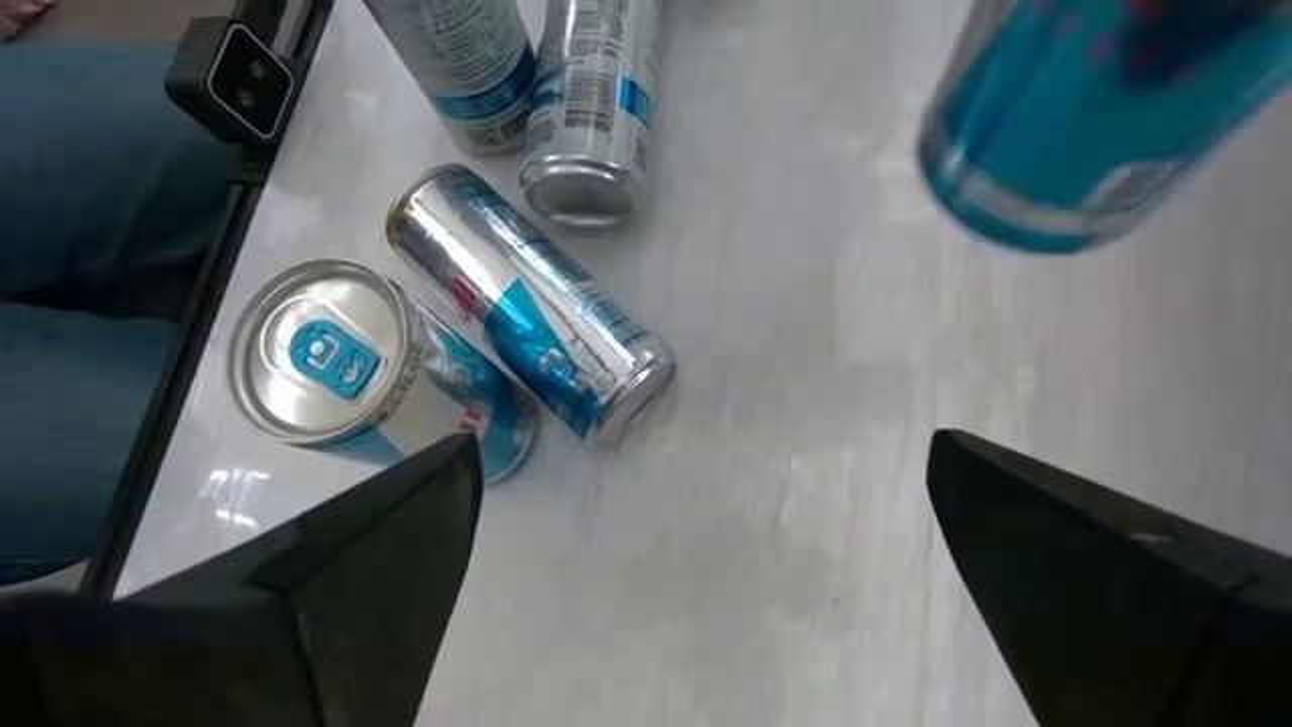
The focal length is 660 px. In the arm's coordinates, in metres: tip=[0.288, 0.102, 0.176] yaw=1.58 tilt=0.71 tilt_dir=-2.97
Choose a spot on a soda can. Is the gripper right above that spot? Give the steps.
Soda can: at (1097, 89)
Spot straight below the gripper: (729, 545)
Offset right in the image ~ 0.072 m
Offset up in the image ~ 0.065 m
Image right, in the arm's axes = (cos(yaw), sin(yaw)) = (cos(1.58), sin(1.58)) = (-0.009, 1.000)
Image up, in the arm's axes = (-sin(yaw), cos(yaw)) = (-1.000, -0.009)
Move = offset right * image right + offset up * image up = 0.072 * (-0.009, 1.000) + 0.065 * (-1.000, -0.009) = (-0.066, 0.071) m
Target = tip + move = (0.288, 0.102) + (-0.066, 0.071) = (0.222, 0.173) m
Distance to move = sqrt((-0.066)**2 + 0.071**2) = 0.097 m
Lined up (within 0.02 m)? 0.097 >= 0.02, so no
